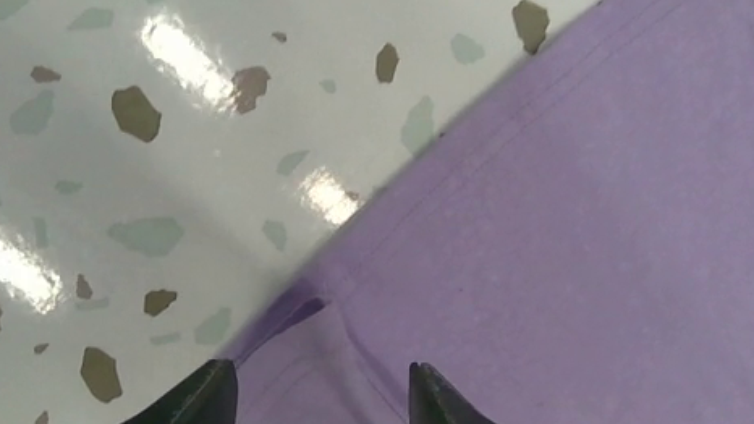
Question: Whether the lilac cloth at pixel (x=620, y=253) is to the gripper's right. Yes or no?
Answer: yes

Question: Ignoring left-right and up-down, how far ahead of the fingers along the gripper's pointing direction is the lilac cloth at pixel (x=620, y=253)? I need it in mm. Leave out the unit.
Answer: 98

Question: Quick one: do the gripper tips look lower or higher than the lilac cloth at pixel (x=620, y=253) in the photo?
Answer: lower

